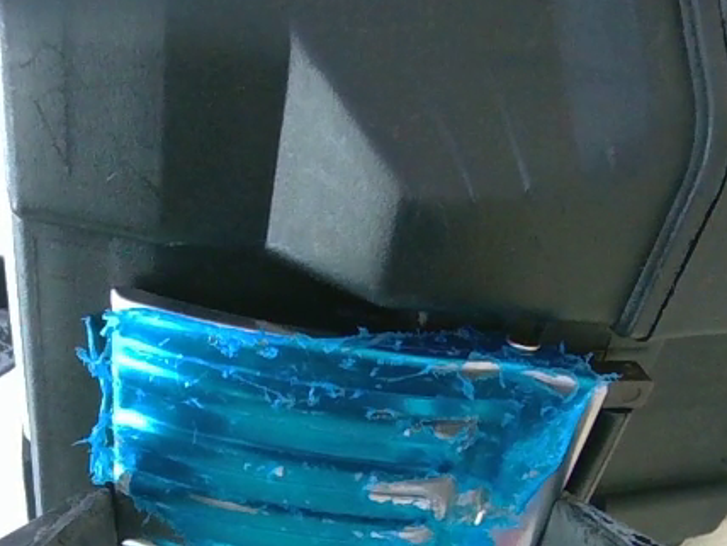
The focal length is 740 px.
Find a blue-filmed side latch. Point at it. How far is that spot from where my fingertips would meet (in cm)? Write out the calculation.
Where the fingertips would meet: at (330, 514), depth ~ 14.8 cm
Blue-filmed side latch: at (343, 465), depth ~ 12.9 cm
Forward = object depth - fingertip depth = 12.9 - 14.8 = -1.9 cm
Right of the fingertips ~ 0.3 cm
Down from the fingertips ~ -1.2 cm
Total distance = sqrt(forward**2 + right**2 + down**2) = sqrt((-1.9)**2 + 0.3**2 + (-1.2)**2) = 2.3 cm
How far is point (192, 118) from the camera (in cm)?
11.0
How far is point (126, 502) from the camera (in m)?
0.14
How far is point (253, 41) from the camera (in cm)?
10.7
